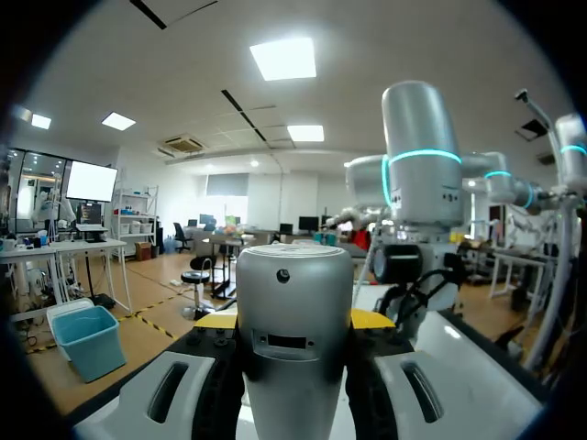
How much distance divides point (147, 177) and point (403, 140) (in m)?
5.420

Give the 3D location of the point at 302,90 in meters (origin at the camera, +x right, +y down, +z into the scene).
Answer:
(0.050, -1.694, 1.980)

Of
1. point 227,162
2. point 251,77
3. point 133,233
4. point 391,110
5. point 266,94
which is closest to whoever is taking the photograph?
point 391,110

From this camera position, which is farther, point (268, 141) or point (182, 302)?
point (268, 141)

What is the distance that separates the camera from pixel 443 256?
154 mm

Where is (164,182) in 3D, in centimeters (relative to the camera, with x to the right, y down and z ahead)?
(-364.7, -120.2, 431.0)

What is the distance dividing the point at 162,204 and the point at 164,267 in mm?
2143

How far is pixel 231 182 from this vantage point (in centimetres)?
513.9

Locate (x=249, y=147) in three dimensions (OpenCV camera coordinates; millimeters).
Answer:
(-1067, -1765, 3961)

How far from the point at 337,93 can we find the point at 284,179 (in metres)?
3.157

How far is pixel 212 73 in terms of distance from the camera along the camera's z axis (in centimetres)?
151.3

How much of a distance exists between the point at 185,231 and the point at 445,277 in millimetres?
5917

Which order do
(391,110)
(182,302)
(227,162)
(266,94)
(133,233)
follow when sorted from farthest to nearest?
(227,162) → (133,233) → (266,94) → (182,302) → (391,110)

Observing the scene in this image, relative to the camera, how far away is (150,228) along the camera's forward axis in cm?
373.6

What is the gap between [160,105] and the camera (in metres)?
1.879

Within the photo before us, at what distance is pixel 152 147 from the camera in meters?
3.232

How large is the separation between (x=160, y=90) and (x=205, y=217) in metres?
4.008

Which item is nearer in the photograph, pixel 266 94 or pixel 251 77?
pixel 251 77

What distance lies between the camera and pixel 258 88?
192.2 cm

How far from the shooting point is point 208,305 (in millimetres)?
1943

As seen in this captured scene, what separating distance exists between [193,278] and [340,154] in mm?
3645

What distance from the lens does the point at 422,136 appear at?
16.1cm

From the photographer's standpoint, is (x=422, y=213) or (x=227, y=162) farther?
(x=227, y=162)
